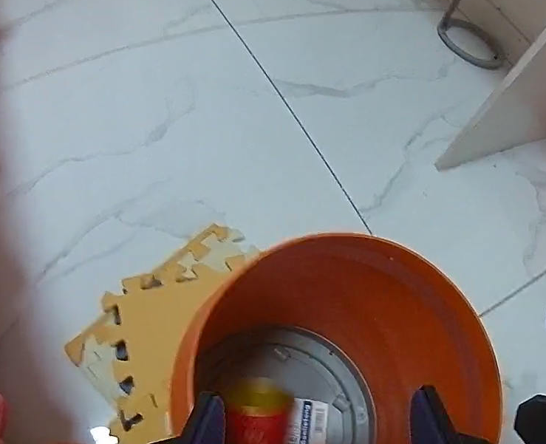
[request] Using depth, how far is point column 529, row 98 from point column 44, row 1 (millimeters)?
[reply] 1104 mm
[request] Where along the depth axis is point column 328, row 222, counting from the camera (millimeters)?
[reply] 756 mm
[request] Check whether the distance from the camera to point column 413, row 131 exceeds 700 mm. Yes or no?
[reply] yes
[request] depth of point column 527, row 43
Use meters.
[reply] 1.104 m
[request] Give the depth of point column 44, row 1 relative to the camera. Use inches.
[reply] 36.9 in
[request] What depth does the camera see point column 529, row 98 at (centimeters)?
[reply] 74.0 cm
